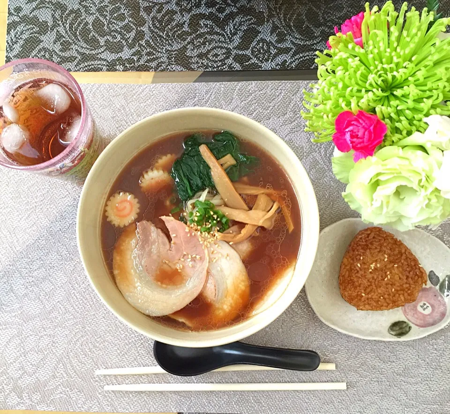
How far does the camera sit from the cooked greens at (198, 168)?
The camera is separated from the cooked greens at (198, 168) by 0.462 m.
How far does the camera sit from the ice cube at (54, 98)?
The camera is separated from the ice cube at (54, 98) by 0.459 m.
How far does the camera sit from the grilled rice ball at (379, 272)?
The camera is separated from the grilled rice ball at (379, 272) by 0.478 m.
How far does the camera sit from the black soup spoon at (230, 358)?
The camera is separated from the black soup spoon at (230, 358) by 0.480 m.
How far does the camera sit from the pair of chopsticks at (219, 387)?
The camera is separated from the pair of chopsticks at (219, 387) by 0.488 m.
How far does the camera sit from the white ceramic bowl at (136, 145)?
The camera is separated from the white ceramic bowl at (136, 145) by 0.448 m.
